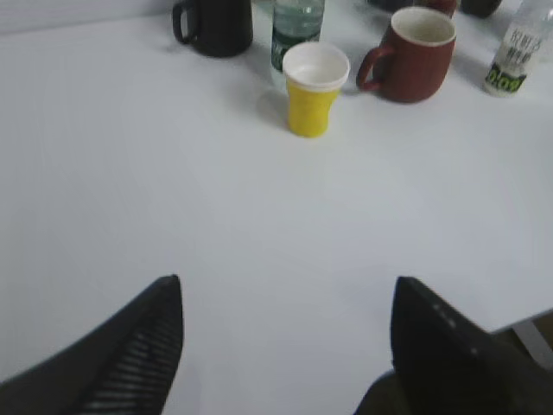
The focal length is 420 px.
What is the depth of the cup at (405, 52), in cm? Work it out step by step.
Physical size ~ 8.4 cm
Edges: (381, 44), (447, 67)
Size in the image = sqrt((447 - 381)**2 + (67 - 44)**2) = 70 px
Distance from the camera = focal length * physical size / size in the image = 420 * 8.4 / 70 = 50.4 cm
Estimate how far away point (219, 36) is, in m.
0.564
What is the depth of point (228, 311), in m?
0.358
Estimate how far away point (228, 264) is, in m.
0.386
